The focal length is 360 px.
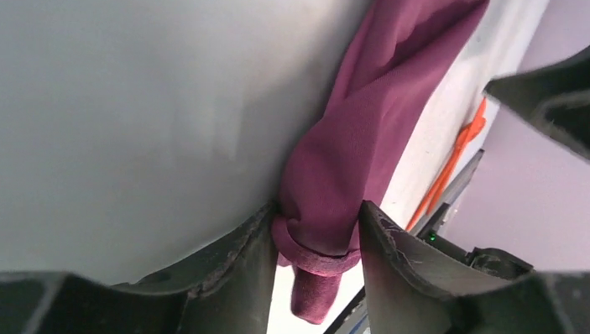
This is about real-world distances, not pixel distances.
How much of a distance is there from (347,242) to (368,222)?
1.22 inches

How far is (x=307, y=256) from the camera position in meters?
0.14

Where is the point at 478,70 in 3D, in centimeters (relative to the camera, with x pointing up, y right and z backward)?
(9.9, 18.8, -35.6)

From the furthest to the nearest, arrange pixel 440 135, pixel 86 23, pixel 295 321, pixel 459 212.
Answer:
pixel 459 212, pixel 440 135, pixel 295 321, pixel 86 23

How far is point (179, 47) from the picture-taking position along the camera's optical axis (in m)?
0.09

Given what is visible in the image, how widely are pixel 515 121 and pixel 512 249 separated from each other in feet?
0.96

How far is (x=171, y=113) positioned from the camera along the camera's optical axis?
0.09 m

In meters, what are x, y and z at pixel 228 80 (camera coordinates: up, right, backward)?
(0.024, -0.019, -0.103)

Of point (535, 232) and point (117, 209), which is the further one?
point (535, 232)

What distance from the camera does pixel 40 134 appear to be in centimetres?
7.2

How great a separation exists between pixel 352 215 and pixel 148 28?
93 millimetres

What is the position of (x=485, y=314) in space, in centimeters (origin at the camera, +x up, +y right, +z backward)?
(-1.7, 2.1, -3.9)

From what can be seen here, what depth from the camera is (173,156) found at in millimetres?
100

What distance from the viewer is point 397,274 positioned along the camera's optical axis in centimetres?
7.2

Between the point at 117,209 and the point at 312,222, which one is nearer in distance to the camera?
the point at 117,209

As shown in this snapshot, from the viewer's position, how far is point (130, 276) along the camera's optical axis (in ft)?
0.36

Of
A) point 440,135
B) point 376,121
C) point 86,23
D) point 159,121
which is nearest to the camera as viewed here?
point 86,23

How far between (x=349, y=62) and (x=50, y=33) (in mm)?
100

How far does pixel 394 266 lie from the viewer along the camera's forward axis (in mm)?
80

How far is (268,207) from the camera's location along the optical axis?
13.2cm

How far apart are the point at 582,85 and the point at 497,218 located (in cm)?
56.2

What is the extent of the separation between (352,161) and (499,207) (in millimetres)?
755

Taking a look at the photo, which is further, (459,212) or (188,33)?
(459,212)
